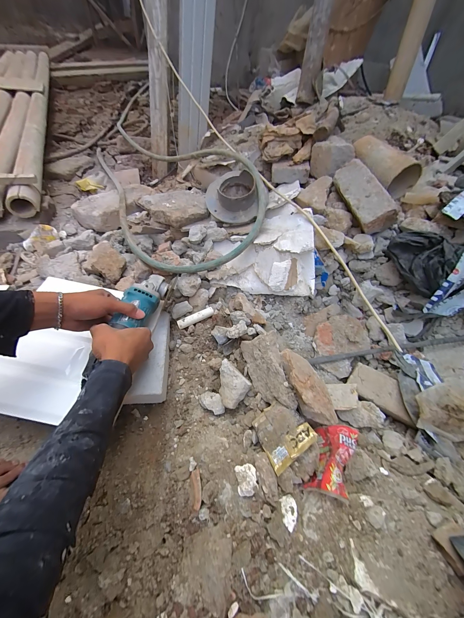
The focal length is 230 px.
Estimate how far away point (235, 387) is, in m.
0.465
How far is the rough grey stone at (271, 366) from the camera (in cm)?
48.6
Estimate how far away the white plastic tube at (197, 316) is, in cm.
56.8
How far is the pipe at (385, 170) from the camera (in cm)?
63.9
